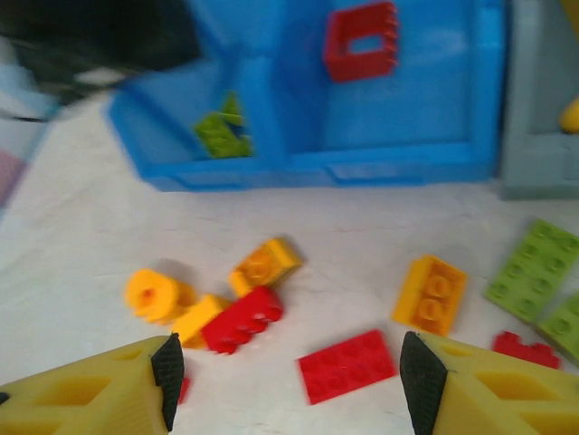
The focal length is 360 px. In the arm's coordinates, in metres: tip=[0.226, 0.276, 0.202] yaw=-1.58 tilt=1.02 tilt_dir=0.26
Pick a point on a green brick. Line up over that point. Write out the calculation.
Green brick: at (529, 280)
Spot straight below the gripper: (398, 389)
Error right in the picture ≈ 0.092 m
Error up in the picture ≈ 0.059 m
Picture right, in the arm's axes = (cos(yaw), sin(yaw)) = (cos(-1.58), sin(-1.58)) = (-0.009, -1.000)
Picture up, in the arm's axes = (-sin(yaw), cos(yaw)) = (1.000, -0.009)
Move = error right * picture right + error up * picture up = 0.092 * (-0.009, -1.000) + 0.059 * (1.000, -0.009) = (0.058, -0.093) m
Goal = tip + move = (0.226, 0.276) + (0.058, -0.093) = (0.284, 0.183) m
Length of the move = sqrt(0.058^2 + (-0.093)^2) = 0.110 m
Lined up before moving (within 0.02 m)? 0.110 >= 0.02, so no
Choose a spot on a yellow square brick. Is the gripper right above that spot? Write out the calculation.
Yellow square brick: at (274, 260)
Spot straight below the gripper: (398, 389)
Error right in the picture ≈ -0.081 m
Error up in the picture ≈ 0.096 m
Picture right, in the arm's axes = (cos(yaw), sin(yaw)) = (cos(-1.58), sin(-1.58)) = (-0.009, -1.000)
Picture up, in the arm's axes = (-sin(yaw), cos(yaw)) = (1.000, -0.009)
Move = error right * picture right + error up * picture up = -0.081 * (-0.009, -1.000) + 0.096 * (1.000, -0.009) = (0.097, 0.080) m
Goal = tip + move = (0.226, 0.276) + (0.097, 0.080) = (0.323, 0.356) m
Length of the move = sqrt(0.097^2 + 0.080^2) = 0.126 m
Lined up (within 0.02 m)? 0.126 >= 0.02, so no
